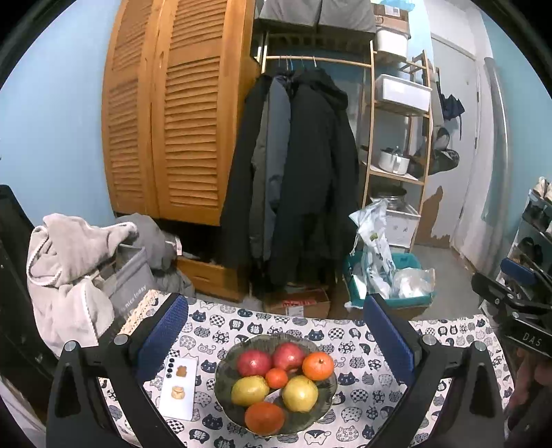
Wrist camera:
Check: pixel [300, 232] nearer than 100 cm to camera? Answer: yes
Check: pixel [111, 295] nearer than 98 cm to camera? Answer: yes
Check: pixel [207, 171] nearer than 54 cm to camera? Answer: no
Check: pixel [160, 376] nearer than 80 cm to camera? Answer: yes
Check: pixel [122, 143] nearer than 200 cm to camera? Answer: yes
